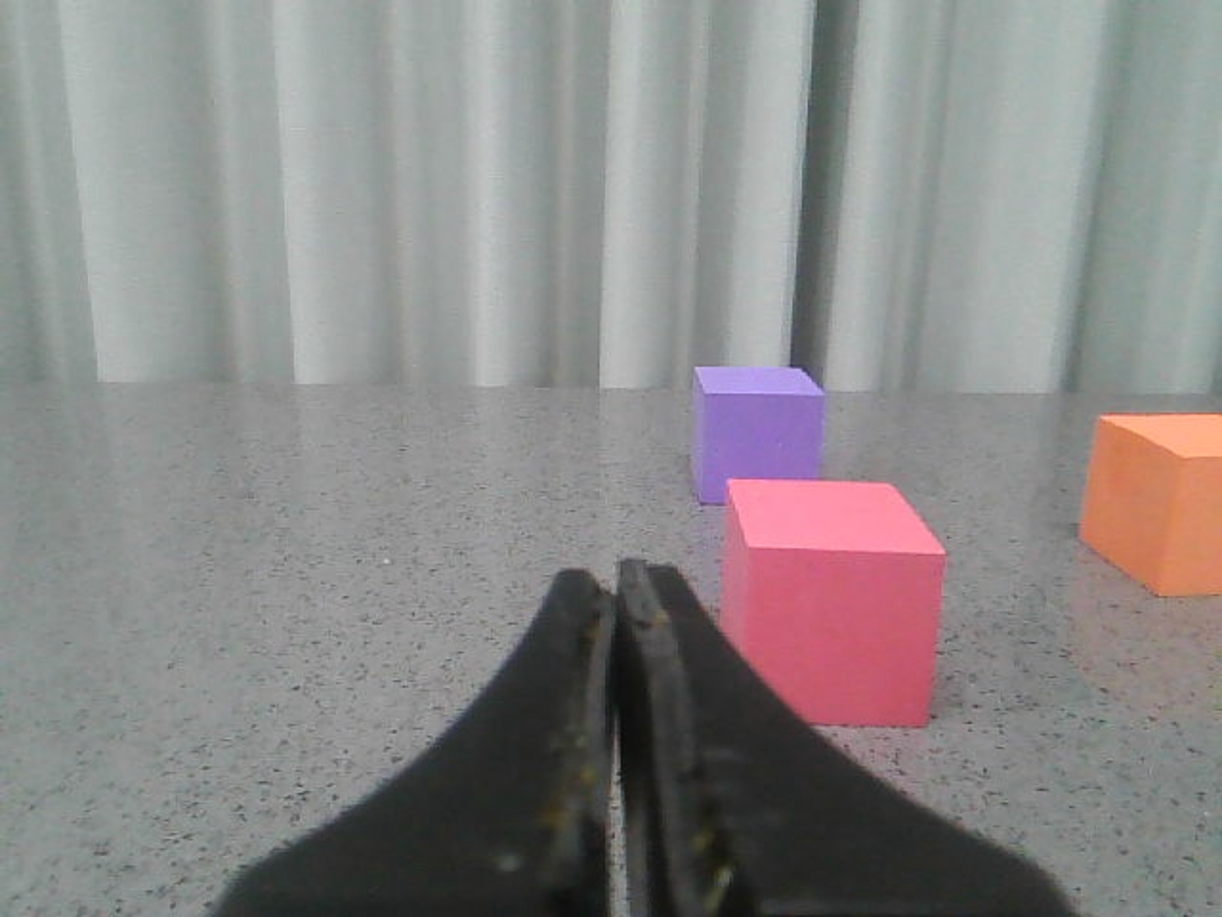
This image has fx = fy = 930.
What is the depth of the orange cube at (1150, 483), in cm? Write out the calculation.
Actual size ≈ 8.0 cm
Edge pixels: (1150, 413), (1150, 591)
Apparent size = 591 − 413 = 178 px
Depth = focal length × actual size / apparent size = 930 × 8.0 / 178 = 41.8 cm
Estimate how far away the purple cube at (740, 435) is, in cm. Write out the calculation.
Actual size ≈ 6.5 cm
Edge pixels: (694, 435), (823, 435)
Apparent size = 823 − 694 = 129 px
Depth = focal length × actual size / apparent size = 930 × 6.5 / 129 = 46.9 cm
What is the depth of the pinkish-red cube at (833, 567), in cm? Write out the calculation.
Actual size ≈ 8.1 cm
Edge pixels: (827, 725), (837, 482)
Apparent size = √((837 − 827)² + (725 − 482)²) = 243 px
Depth = focal length × actual size / apparent size = 930 × 8.1 / 243 = 31.0 cm
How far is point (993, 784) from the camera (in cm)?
27.1
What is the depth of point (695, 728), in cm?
7.8
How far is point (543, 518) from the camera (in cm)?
45.7
